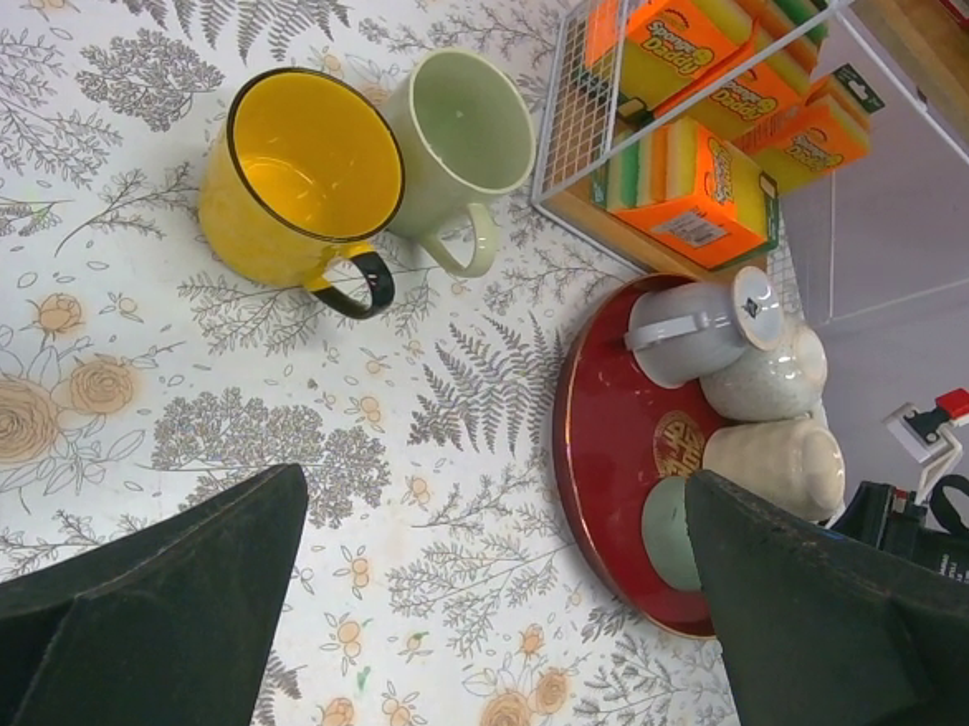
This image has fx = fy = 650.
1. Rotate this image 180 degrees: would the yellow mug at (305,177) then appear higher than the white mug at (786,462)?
no
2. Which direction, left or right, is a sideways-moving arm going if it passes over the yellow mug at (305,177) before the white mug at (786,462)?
right
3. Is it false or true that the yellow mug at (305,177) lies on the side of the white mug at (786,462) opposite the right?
true
